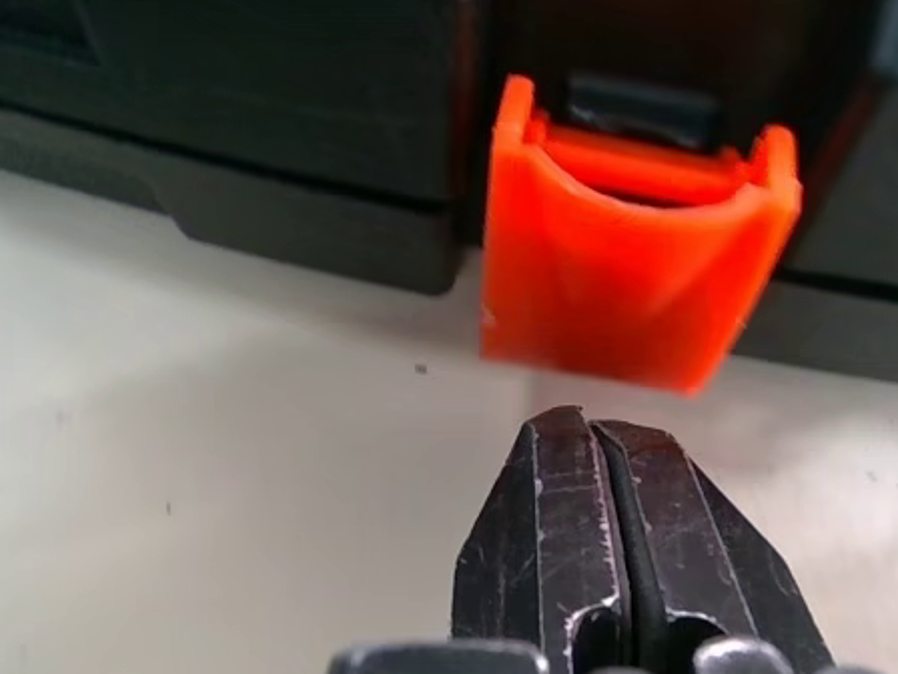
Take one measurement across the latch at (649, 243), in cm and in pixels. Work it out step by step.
Real span ≈ 2.9 cm
Edges: (487, 212), (772, 267)
Apparent span = √((772 − 487)² + (267 − 212)²) = 290 px
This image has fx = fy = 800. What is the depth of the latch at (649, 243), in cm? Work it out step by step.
Distance from the camera = focal length × real span ÷ apparent span = 800 × 2.9 ÷ 290 = 8.0 cm
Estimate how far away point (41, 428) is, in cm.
10.8
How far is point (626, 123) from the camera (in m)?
0.083
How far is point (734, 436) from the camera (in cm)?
11.6
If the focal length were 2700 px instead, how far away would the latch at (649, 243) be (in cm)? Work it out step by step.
Distance from the camera = focal length × real span ÷ apparent span = 2700 × 2.9 ÷ 290 = 27.0 cm
